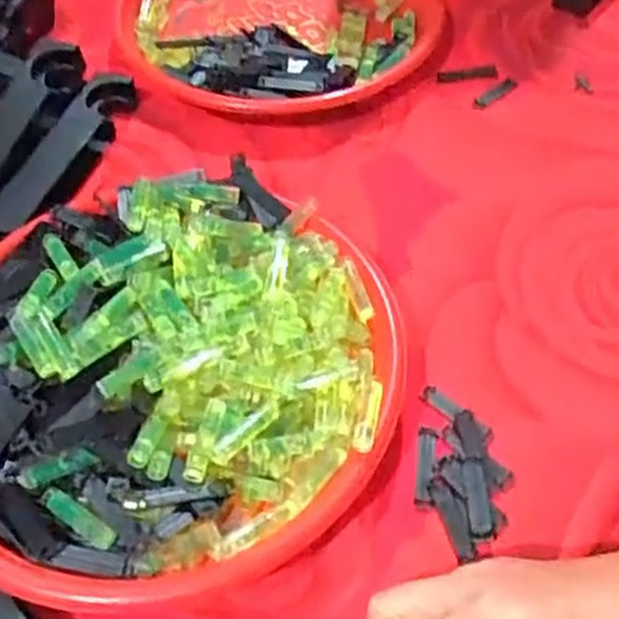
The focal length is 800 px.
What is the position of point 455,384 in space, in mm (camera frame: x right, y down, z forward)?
(81, 41, 445)

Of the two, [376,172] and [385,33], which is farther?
[385,33]

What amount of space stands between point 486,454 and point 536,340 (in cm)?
7.7

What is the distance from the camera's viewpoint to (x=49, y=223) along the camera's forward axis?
0.479 meters

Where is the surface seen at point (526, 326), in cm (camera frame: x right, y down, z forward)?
(12.6, 1.0, 46.4)

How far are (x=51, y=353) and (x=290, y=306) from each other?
0.413 feet

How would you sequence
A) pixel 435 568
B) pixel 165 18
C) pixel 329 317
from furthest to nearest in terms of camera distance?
pixel 165 18
pixel 329 317
pixel 435 568

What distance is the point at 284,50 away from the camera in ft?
1.951

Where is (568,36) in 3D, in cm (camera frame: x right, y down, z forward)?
(20.8, -21.9, 62.2)

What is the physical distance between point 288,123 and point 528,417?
26.7 cm

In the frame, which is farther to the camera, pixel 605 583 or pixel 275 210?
pixel 275 210

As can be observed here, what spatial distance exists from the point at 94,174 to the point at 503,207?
0.927ft

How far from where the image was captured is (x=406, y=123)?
0.564 metres

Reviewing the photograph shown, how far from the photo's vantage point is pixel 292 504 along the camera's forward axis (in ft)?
1.268

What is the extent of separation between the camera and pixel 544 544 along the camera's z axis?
39.6 centimetres

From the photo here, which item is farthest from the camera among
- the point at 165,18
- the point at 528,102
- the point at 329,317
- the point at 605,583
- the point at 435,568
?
the point at 165,18

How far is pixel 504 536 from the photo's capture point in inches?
15.74

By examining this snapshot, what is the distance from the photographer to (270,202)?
48.6cm

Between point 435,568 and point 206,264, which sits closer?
point 435,568

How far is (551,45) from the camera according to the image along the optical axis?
60.9 cm

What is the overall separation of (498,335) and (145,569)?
0.225 meters

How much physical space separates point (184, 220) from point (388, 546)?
0.708 feet

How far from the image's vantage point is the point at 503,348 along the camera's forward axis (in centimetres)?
45.6
